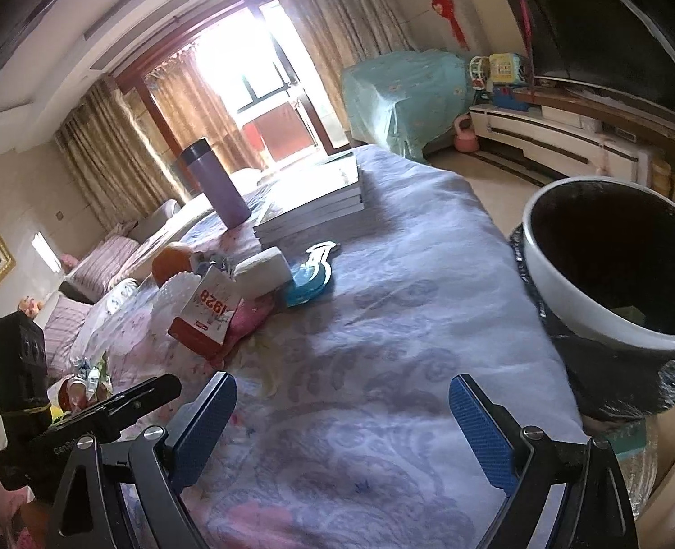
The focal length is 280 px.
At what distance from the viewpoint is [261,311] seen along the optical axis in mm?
237

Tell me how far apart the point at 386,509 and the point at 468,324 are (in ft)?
0.366

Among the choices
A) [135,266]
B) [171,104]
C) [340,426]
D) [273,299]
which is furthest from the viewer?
[171,104]

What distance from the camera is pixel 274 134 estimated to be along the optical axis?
10.734 ft

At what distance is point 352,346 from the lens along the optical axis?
7.02 inches

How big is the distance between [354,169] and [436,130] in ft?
4.716

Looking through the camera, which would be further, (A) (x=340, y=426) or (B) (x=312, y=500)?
(A) (x=340, y=426)

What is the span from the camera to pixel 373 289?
20.9cm

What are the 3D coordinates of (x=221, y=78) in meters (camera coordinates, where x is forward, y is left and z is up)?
(2.709, 1.479, 2.550)

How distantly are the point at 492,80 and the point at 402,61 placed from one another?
743mm

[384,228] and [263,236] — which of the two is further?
[263,236]

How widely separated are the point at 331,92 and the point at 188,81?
83.98 inches

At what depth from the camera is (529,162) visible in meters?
1.096

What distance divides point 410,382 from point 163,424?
232 millimetres

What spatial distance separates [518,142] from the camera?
3.577ft

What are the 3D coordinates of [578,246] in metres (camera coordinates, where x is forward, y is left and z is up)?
(0.204, -0.244, 0.035)

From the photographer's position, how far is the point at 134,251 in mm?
1915

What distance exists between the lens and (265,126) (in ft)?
10.480

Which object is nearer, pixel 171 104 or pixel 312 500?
pixel 312 500

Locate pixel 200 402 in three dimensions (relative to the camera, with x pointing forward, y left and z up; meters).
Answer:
(0.082, 0.049, -0.044)

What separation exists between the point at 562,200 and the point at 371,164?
321 mm

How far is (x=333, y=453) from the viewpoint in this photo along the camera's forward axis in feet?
0.421

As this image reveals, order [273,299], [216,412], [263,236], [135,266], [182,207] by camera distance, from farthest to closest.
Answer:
[182,207], [135,266], [263,236], [273,299], [216,412]
